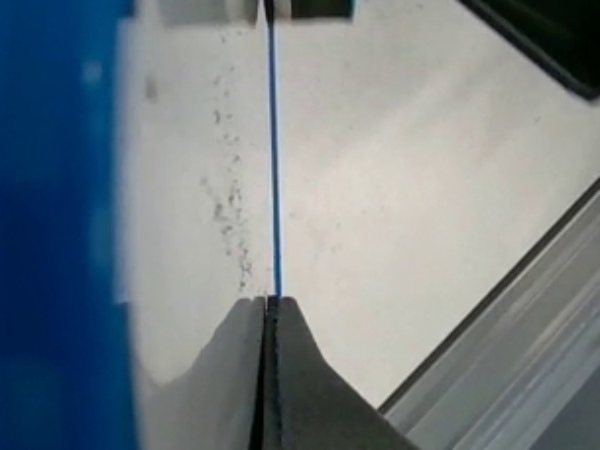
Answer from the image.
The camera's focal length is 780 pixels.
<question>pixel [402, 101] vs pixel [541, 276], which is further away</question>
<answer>Pixel [541, 276].</answer>
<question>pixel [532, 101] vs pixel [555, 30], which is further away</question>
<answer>Pixel [532, 101].</answer>
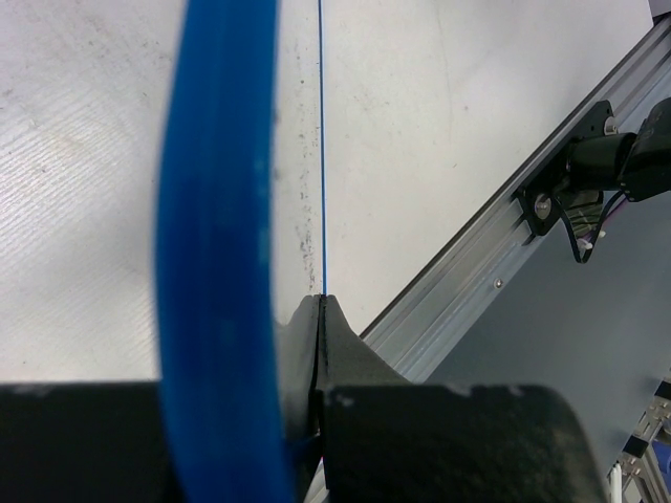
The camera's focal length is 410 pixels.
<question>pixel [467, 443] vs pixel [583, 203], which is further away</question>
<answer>Pixel [583, 203].</answer>
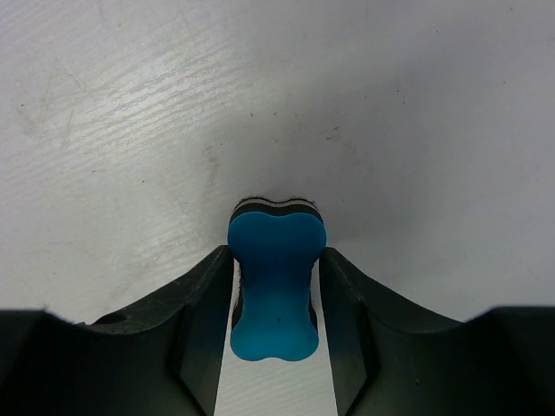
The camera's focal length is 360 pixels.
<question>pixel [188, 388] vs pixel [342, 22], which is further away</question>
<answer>Pixel [342, 22].</answer>
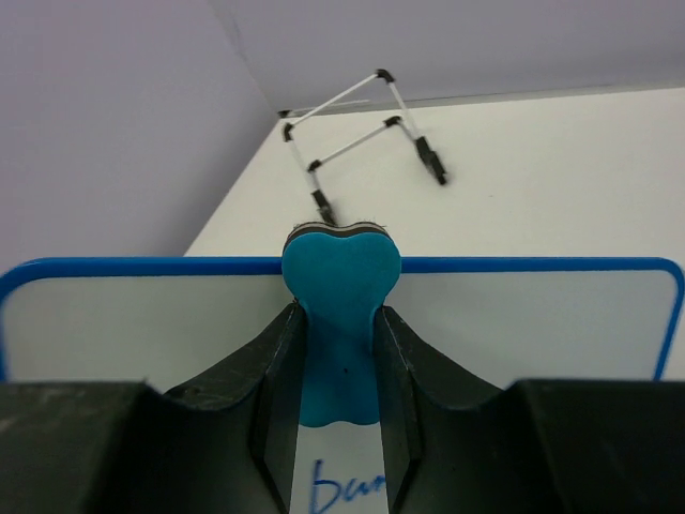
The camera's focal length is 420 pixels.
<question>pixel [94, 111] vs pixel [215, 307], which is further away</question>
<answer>Pixel [94, 111].</answer>
